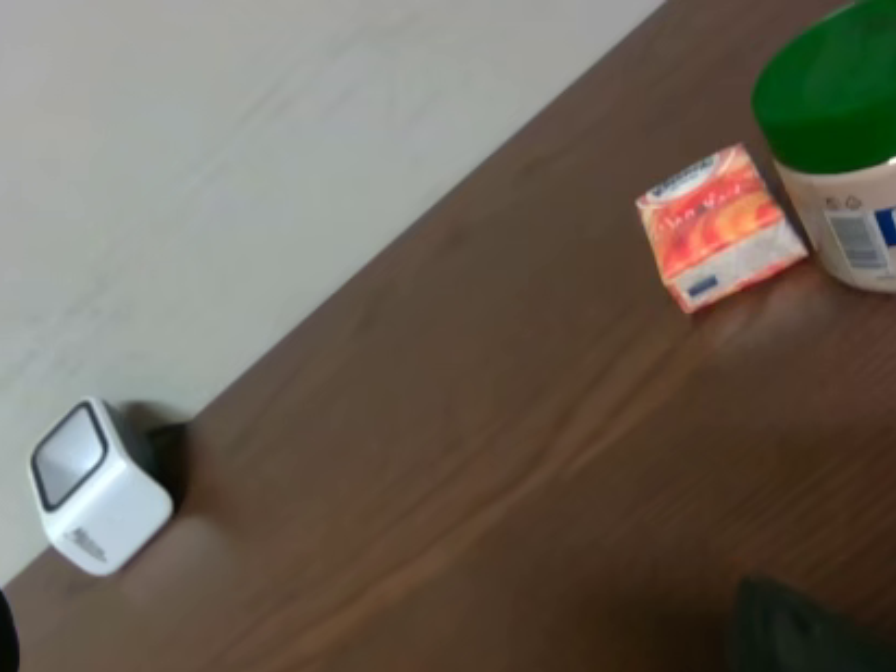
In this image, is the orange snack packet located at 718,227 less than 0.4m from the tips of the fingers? yes
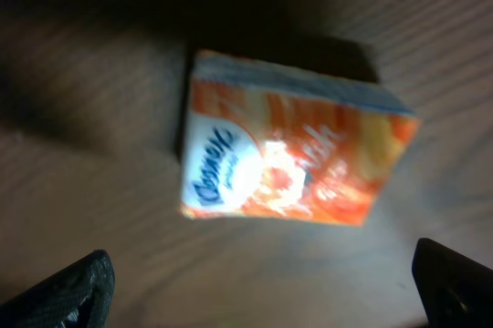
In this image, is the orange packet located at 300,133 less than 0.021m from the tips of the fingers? no
